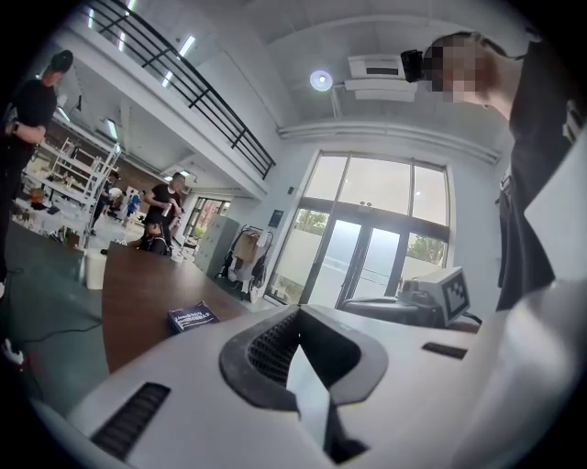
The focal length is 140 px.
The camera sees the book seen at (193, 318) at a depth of 0.46 meters.
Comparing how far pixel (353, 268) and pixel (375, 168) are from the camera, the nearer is pixel (353, 268).
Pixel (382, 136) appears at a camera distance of 2.74 meters.
